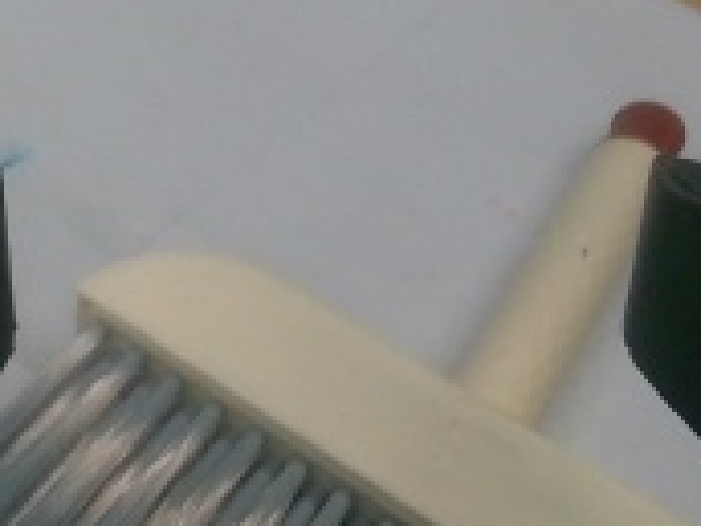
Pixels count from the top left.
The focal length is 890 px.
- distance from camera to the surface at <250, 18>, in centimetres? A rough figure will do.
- Somewhere near 30 centimetres.
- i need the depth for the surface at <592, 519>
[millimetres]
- 168 millimetres, roughly.
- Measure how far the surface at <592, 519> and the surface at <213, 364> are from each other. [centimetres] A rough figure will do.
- 7 centimetres
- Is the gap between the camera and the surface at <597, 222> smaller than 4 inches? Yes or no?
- no
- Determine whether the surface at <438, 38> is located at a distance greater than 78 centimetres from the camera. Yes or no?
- no
